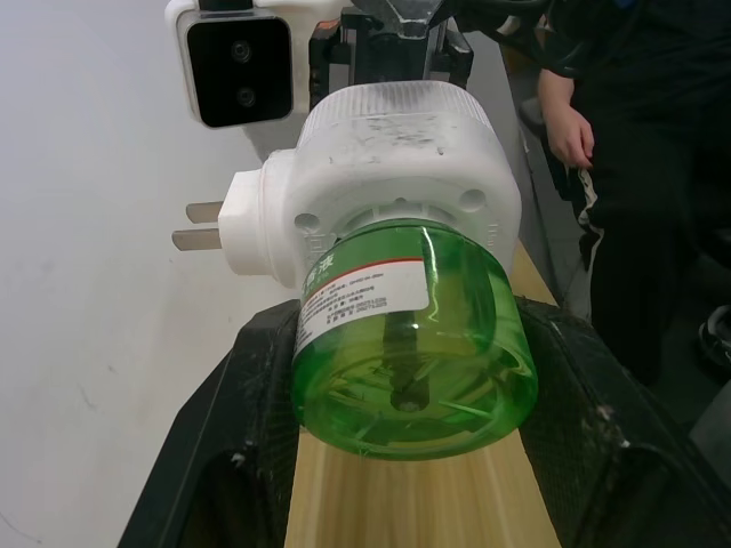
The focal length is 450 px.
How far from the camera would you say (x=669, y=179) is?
2.783 ft

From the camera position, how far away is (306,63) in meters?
0.178

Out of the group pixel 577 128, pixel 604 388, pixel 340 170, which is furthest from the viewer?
pixel 577 128

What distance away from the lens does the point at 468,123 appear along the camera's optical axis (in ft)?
0.312

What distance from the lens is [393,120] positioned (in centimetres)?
9.4

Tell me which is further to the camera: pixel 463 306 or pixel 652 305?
pixel 652 305

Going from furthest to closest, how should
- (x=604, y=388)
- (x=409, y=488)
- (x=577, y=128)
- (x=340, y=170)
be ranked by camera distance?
(x=577, y=128), (x=409, y=488), (x=340, y=170), (x=604, y=388)

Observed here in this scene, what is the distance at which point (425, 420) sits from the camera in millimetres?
78

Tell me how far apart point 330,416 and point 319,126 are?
0.062 metres

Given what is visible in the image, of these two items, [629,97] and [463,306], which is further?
[629,97]

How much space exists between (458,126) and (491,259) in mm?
30

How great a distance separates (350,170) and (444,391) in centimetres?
4.4

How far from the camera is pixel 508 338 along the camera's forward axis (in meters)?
0.068

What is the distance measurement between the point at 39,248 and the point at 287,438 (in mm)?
293

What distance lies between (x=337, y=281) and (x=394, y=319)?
14 millimetres

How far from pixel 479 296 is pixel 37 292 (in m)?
0.297

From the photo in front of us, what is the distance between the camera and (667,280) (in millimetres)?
851

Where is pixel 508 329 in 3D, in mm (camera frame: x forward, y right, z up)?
(70, 23, -9)

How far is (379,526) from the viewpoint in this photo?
12.96 inches

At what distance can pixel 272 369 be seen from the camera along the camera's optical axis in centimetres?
6.8

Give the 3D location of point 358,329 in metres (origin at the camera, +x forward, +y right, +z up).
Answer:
(0.067, -0.001, -0.009)

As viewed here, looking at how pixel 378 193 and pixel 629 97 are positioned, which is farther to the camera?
pixel 629 97

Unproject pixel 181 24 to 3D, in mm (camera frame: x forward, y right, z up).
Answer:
(157, -64, 87)
